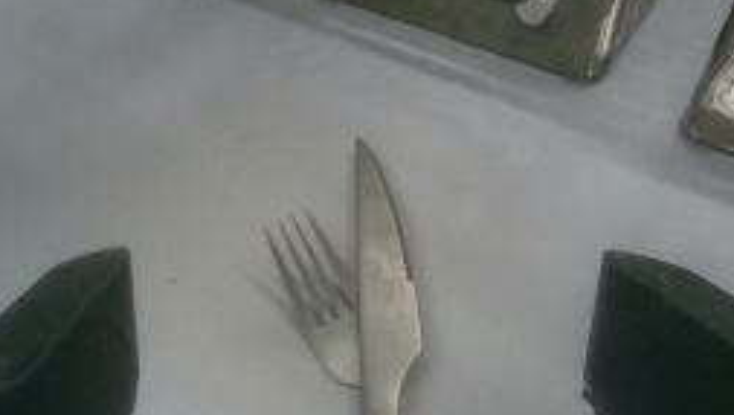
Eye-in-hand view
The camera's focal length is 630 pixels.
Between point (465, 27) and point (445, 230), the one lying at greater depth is point (465, 27).
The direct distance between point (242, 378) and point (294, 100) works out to 13.3 cm.
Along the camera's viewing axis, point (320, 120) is 28.0 cm out.
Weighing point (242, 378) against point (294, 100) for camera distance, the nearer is point (242, 378).
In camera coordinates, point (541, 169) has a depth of 25.5 cm.
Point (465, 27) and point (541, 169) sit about 7.8 cm from each other.
